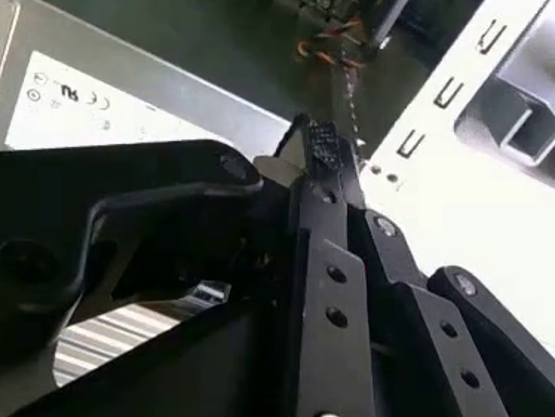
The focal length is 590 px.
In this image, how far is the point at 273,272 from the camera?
10.1cm

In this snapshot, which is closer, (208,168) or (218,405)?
(218,405)

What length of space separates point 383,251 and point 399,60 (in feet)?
0.466

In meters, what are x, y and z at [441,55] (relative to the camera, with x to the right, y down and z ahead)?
(0.054, -0.050, 0.187)

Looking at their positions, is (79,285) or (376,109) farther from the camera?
(376,109)

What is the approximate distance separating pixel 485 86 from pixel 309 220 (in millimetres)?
300

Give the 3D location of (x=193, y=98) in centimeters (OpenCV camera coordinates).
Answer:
(-3.0, -4.0, 21.4)

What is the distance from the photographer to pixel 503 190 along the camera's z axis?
41.3 centimetres

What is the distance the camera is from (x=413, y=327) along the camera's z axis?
0.091m

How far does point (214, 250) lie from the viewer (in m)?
0.110

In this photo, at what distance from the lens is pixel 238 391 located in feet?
0.240

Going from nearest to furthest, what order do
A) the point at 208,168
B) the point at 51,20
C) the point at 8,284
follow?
the point at 8,284
the point at 208,168
the point at 51,20

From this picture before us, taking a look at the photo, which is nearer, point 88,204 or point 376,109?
point 88,204

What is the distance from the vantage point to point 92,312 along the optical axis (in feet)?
0.306

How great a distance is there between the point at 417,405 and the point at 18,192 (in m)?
0.061

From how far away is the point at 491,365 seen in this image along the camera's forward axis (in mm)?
102

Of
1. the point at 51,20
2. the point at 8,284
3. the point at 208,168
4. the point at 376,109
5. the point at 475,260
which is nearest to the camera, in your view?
the point at 8,284

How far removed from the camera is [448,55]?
0.184 metres

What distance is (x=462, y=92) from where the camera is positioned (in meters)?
0.192

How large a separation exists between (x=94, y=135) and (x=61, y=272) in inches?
6.43

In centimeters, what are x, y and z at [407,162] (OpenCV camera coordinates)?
(4.6, -1.7, 20.8)

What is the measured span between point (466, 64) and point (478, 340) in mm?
110
